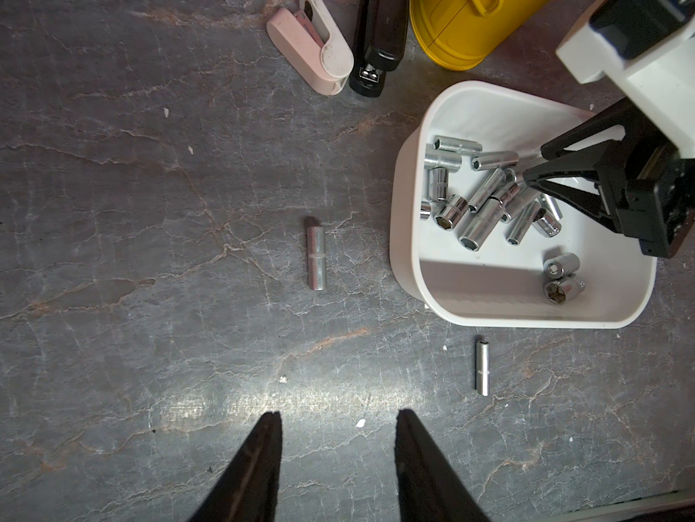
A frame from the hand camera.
**Question:** Need the farther of the spot at pixel (220, 102) and the spot at pixel (447, 138) from the camera.
**Answer:** the spot at pixel (447, 138)

**Question:** Tell me the distance between the camera and the spot at pixel (272, 72).
**Answer:** 233 millimeters

**Question:** Which is at a greater distance from the camera, the spot at pixel (330, 503) or the spot at pixel (459, 500)?
**Answer:** the spot at pixel (330, 503)

